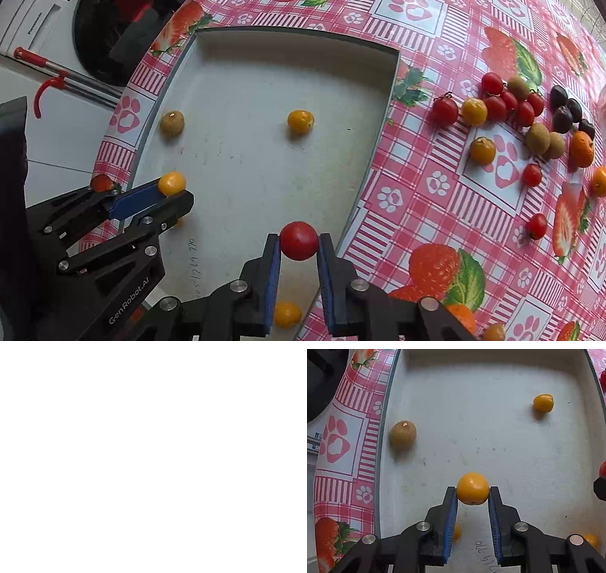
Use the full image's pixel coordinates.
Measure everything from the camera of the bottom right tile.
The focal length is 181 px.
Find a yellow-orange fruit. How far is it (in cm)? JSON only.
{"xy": [473, 488], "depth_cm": 11.1}
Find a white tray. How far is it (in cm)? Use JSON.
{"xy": [529, 451], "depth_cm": 16.8}
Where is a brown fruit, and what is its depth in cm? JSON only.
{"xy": [403, 435], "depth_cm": 15.2}
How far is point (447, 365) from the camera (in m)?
0.190
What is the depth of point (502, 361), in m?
0.189
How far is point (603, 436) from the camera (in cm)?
14.8
